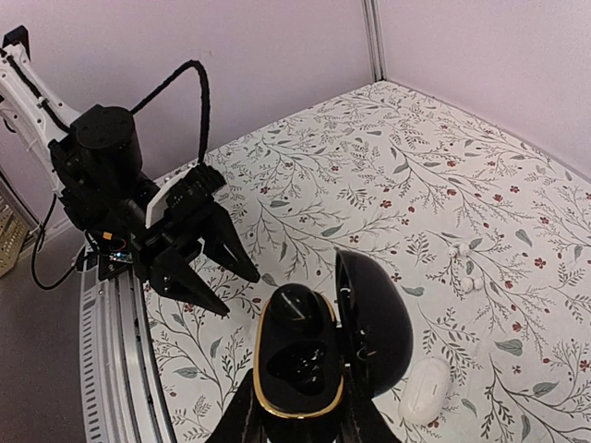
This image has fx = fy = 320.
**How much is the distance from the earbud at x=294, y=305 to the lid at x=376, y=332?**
Straight line: 0.026 meters.

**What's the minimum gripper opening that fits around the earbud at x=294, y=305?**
Something like 0.017 meters.

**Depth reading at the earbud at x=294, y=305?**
I'd say 0.089 meters.

